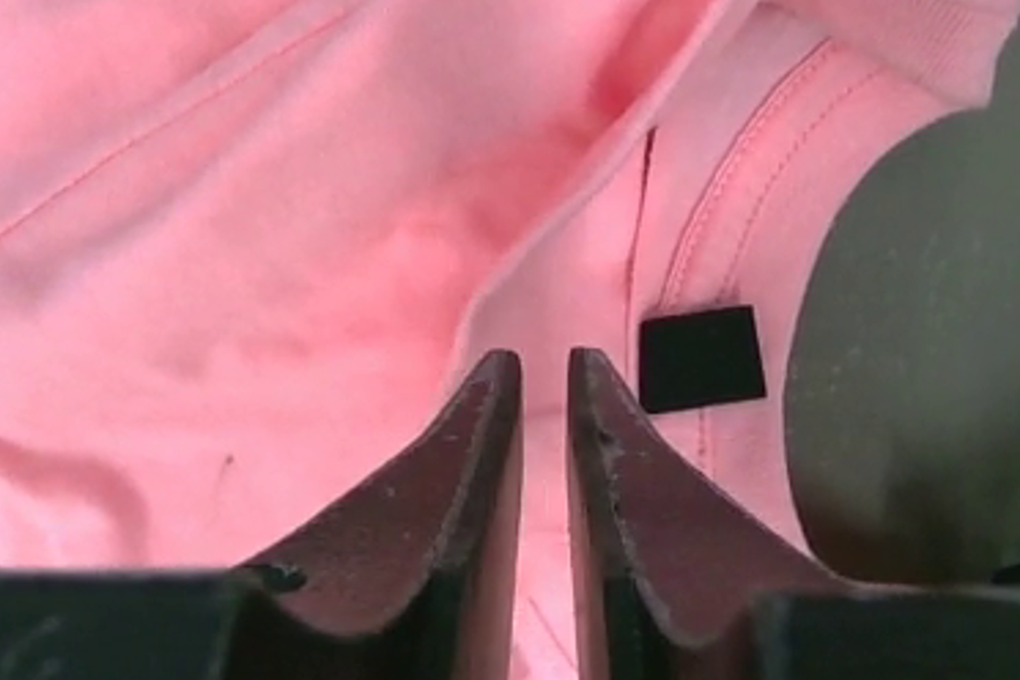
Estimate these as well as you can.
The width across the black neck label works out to 2 cm.
